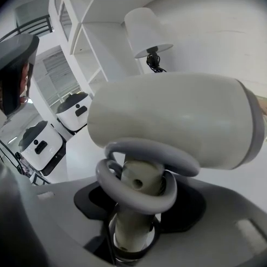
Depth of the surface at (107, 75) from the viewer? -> 31.9 cm.
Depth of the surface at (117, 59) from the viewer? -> 31.9 cm.
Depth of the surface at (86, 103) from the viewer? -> 102.3 cm.
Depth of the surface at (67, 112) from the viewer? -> 86.9 cm.
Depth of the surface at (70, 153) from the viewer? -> 34.9 cm.
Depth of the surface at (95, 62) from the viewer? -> 46.8 cm.
